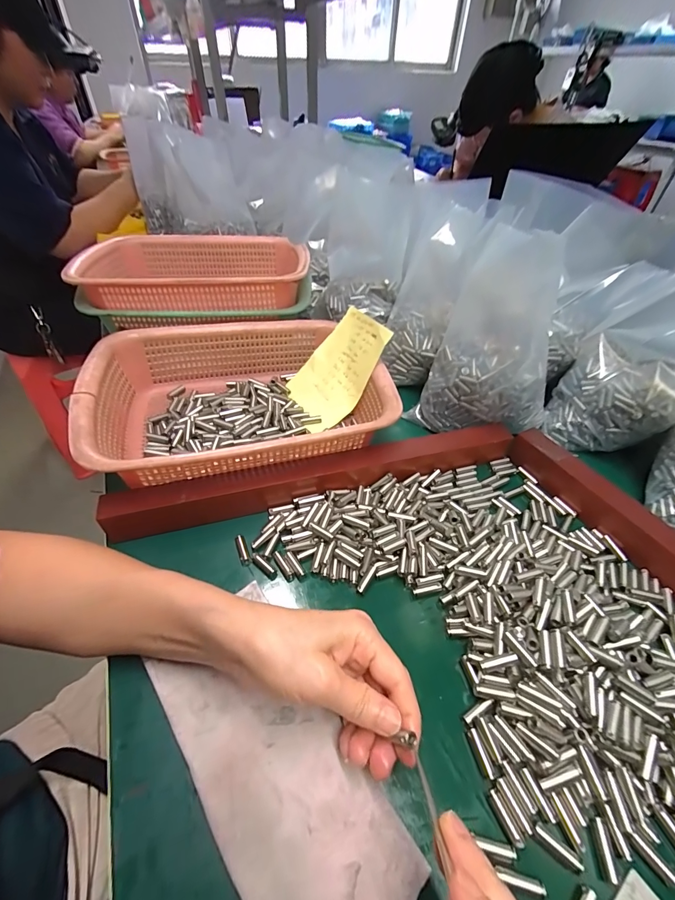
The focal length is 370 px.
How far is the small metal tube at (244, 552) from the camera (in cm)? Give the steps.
Endpoints: (239, 534), (247, 565)
Real span ≈ 2.8 cm
Span in pixels = sqrt((247 - 239)^2 + (565 - 534)^2) = 32 px
Distance = focal length * real span / span in pixels = 370 * 2.8 / 32 = 32.4 cm
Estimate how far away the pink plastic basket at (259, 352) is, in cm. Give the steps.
Endpoints: (67, 419), (388, 373)
Real span ≈ 35.4 cm
Span in pixels = sqrt((388 - 67)^2 + (419 - 373)^2) = 324 px
Distance = focal length * real span / span in pixels = 370 * 35.4 / 324 = 40.4 cm
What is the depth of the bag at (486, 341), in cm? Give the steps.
Endpoints: (498, 223), (473, 426)
Real span ≈ 22.0 cm
Span in pixels = sqrt((498 - 473)^2 + (426 - 223)^2) = 205 px
Distance = focal length * real span / span in pixels = 370 * 22.0 / 205 = 39.7 cm
